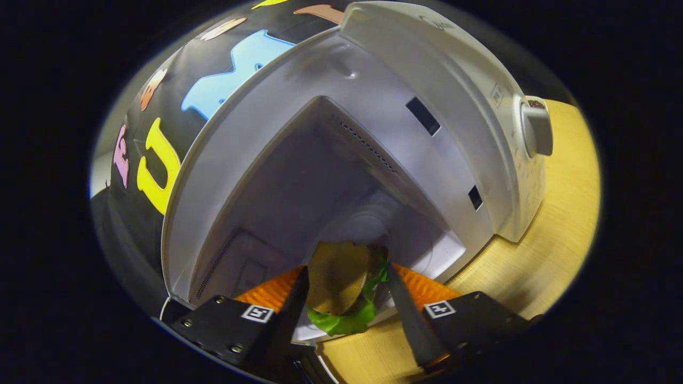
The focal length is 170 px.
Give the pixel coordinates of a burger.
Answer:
(338,277)

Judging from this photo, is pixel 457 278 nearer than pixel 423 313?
No

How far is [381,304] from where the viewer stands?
0.453 ft

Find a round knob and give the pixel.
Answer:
(535, 128)

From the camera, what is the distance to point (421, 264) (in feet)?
0.463

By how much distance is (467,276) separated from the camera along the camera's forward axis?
0.138 meters

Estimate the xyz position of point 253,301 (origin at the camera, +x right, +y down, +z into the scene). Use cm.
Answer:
(-5.6, 7.1, 7.7)

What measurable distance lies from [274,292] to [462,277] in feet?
0.605

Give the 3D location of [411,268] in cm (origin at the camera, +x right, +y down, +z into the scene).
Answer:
(6.2, 7.7, 14.8)

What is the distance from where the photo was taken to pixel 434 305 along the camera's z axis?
0.067m

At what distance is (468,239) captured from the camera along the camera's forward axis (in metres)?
0.115

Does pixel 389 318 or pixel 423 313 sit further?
pixel 389 318

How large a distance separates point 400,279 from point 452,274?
70mm

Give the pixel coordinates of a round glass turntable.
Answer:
[373,221]

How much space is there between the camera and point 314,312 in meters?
0.132

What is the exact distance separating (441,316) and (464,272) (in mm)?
126

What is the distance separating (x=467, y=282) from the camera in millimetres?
133

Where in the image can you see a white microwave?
(437, 96)

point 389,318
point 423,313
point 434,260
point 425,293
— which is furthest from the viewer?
point 389,318

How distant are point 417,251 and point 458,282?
0.235 feet

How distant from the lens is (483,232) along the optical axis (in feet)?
0.386
